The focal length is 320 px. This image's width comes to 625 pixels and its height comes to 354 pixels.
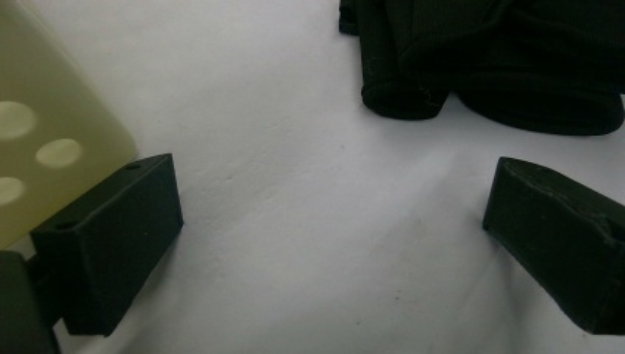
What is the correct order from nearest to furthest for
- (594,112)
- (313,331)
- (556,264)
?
1. (556,264)
2. (313,331)
3. (594,112)

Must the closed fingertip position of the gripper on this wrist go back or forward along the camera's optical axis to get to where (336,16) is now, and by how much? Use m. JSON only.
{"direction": "forward", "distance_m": 0.020}

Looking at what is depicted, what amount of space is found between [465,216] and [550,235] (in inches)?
1.31

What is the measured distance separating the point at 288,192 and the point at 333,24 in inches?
2.95

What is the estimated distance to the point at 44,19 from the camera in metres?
0.125

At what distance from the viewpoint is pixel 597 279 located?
0.182ft

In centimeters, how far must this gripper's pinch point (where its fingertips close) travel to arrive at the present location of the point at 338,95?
3.2

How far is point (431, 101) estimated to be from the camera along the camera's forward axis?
10.8cm

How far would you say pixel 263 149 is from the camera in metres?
0.106

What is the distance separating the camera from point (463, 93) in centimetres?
11.4

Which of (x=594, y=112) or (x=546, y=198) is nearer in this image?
(x=546, y=198)

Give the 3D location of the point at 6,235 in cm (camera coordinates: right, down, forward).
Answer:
(-8.1, 1.5, 8.4)

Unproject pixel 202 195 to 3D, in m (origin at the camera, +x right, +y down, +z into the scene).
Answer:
(-0.034, 0.006, 0.099)

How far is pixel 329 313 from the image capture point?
0.282ft

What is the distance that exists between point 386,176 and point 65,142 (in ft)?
0.291

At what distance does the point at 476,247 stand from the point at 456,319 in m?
0.022

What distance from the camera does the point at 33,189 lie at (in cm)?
8.1

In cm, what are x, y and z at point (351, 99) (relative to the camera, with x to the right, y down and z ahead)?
(1.4, -2.8, 11.5)

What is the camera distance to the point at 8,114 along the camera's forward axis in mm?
65

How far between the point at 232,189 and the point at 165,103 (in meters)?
0.041

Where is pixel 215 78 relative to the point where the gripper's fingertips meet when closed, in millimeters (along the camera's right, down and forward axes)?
(-45, -38, 5)

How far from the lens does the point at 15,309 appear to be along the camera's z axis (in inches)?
1.84

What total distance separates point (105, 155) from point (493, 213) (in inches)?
4.21

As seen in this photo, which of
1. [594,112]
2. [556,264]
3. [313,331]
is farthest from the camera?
[594,112]

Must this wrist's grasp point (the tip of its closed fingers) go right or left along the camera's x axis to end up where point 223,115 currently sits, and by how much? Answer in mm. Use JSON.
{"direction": "left", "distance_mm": 41}

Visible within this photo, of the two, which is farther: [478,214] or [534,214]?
[478,214]
